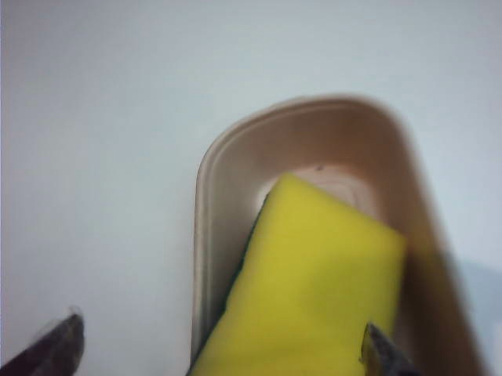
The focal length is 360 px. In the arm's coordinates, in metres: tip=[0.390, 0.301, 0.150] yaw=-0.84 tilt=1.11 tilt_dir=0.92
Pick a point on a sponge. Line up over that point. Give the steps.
Sponge: pixel (314, 282)
Going straight down, the gripper lands at: (280, 348)
Gap right in the image: about 0.013 m
Gap up in the image: about 0.026 m
Image right, in the arm's axes = (cos(yaw), sin(yaw)) = (cos(-0.84), sin(-0.84)) = (0.667, -0.745)
Image up, in the arm's axes = (-sin(yaw), cos(yaw)) = (0.745, 0.667)
Move = gap right * image right + gap up * image up = 0.013 * (0.667, -0.745) + 0.026 * (0.745, 0.667) = (0.028, 0.008) m
Target = tip + move = (0.390, 0.301) + (0.028, 0.008) = (0.418, 0.309) m
Distance to move = sqrt(0.028^2 + 0.008^2) = 0.029 m
Already lined up (within 0.02 m)? 0.029 >= 0.02, so no
